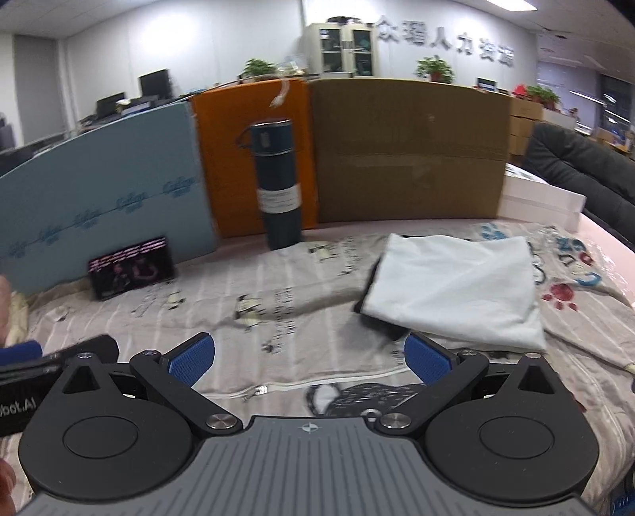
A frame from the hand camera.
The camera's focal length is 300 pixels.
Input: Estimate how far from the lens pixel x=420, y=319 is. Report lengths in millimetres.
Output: 306 mm
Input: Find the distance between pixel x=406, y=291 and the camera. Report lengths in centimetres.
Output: 35.0 cm
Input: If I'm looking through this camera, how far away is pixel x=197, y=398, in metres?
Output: 0.064 m
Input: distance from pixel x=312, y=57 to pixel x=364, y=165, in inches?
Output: 137.0 in
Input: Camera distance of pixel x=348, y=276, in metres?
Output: 0.405 m
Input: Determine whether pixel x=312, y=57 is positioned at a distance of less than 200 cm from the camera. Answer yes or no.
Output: no
